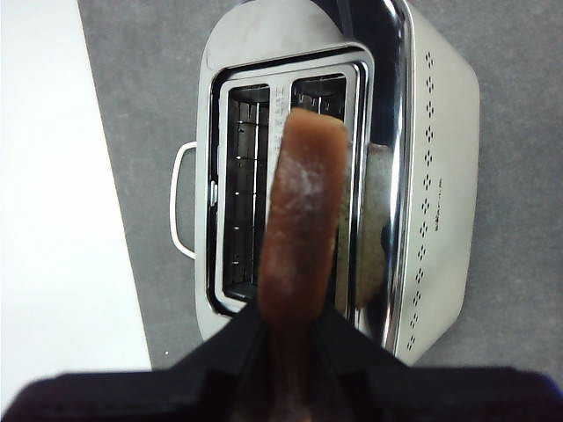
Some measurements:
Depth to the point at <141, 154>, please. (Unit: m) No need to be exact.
0.62 metres.

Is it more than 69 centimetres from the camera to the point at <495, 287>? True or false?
False.

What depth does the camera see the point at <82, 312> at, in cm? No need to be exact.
59 centimetres.

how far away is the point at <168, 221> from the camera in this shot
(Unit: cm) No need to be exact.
59 centimetres.

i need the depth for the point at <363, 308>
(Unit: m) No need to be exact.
0.21 metres.

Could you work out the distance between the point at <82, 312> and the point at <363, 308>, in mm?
513 millimetres.

